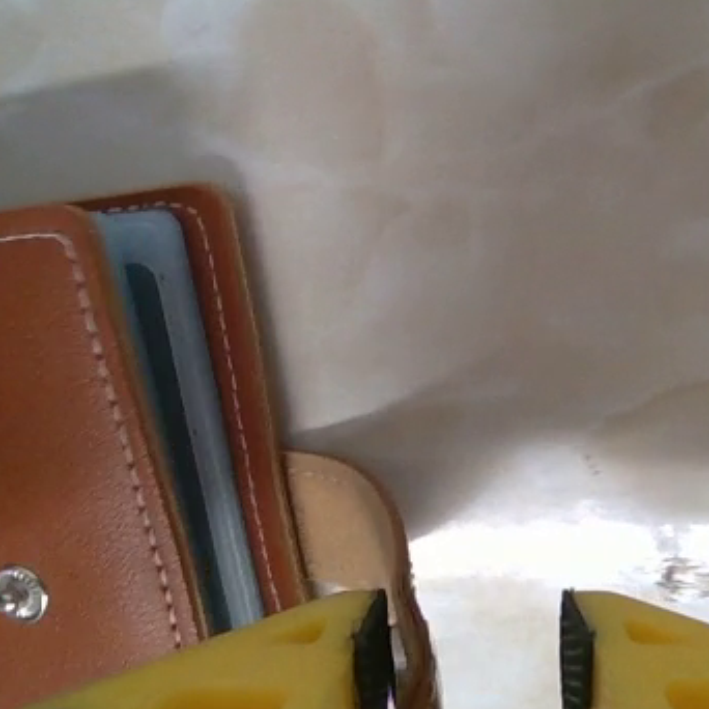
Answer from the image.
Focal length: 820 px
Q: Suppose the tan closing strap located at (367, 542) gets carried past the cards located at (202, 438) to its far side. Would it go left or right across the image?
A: left
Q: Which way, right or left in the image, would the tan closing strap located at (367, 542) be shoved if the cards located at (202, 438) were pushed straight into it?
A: right
